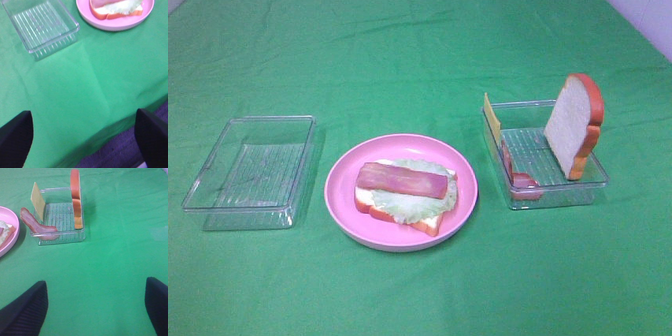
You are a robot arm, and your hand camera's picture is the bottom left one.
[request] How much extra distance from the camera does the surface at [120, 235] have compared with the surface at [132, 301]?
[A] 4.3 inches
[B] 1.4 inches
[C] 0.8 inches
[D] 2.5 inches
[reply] [A]
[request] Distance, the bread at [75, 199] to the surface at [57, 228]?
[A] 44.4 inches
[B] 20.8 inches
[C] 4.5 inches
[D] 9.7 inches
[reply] [C]
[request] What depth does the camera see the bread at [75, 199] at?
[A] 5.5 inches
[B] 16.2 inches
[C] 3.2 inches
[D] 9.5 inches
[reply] [B]
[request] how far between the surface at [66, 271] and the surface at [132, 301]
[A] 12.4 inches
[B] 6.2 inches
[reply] [B]
